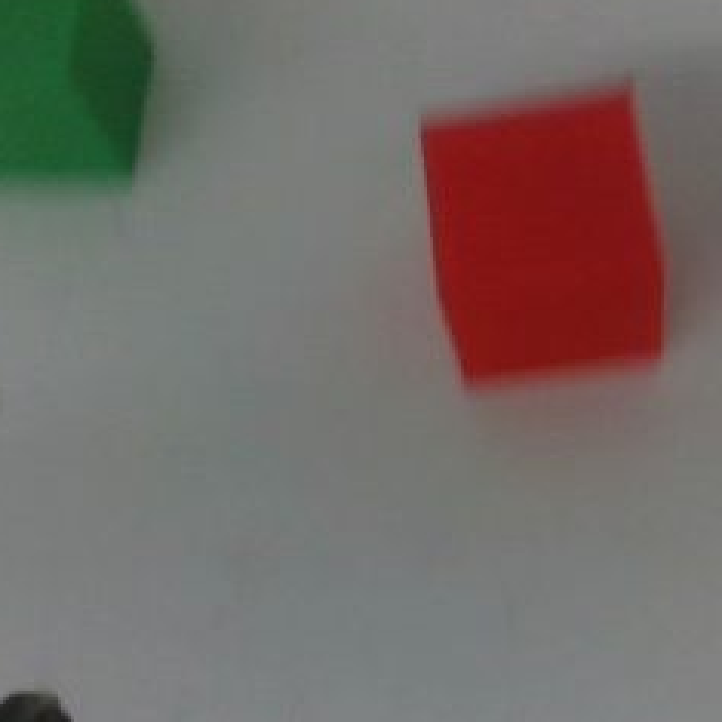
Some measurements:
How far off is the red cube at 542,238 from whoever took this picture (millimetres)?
Roughly 298 mm

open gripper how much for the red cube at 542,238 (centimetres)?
Roughly 4.8 cm

